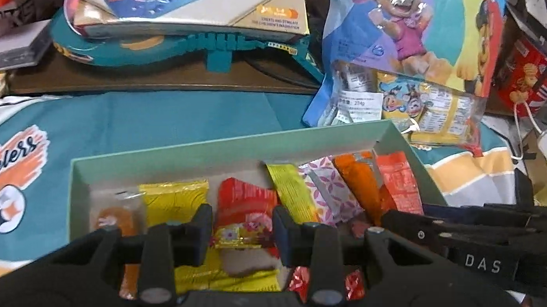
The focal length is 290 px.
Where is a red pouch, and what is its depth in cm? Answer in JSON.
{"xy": [244, 199], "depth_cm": 27.2}
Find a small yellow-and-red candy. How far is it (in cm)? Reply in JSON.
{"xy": [242, 234], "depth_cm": 25.2}
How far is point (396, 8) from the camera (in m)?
0.32
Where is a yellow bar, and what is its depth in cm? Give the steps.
Pixel: (175, 199)
Opposite edges: (144, 205), (207, 198)
Size in the image = √((207 - 144)² + (205 - 198)²) = 63 px
Actual size ≈ 6.2 cm
Distance from the camera = focal length × actual size / size in the image = 290 × 6.2 / 63 = 28.5 cm
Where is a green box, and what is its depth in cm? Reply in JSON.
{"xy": [222, 146], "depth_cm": 29.3}
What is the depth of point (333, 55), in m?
0.39
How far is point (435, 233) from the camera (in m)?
0.14
